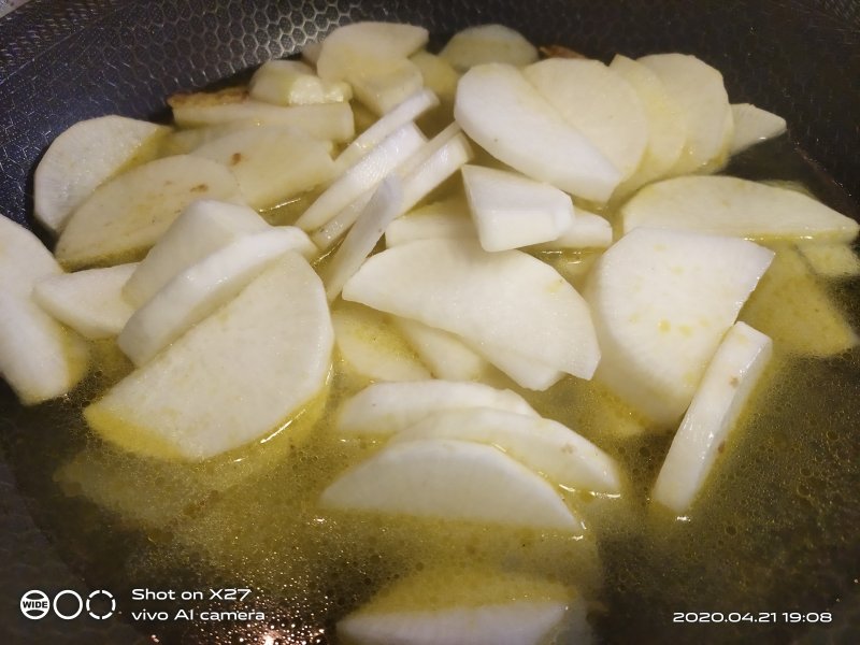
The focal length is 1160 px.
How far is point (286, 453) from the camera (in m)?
0.307
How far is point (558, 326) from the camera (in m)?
0.310
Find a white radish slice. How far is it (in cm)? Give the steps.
Position in the image: (450, 487)
Endpoints: (334, 481), (582, 524)
Apparent size = sqrt((582 - 334)^2 + (524 - 481)^2) = 252 px
Physical size ≈ 6.2 cm
Distance from the camera = focal length * physical size / apparent size = 1160 * 6.2 / 252 = 28.5 cm
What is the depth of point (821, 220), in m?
0.359
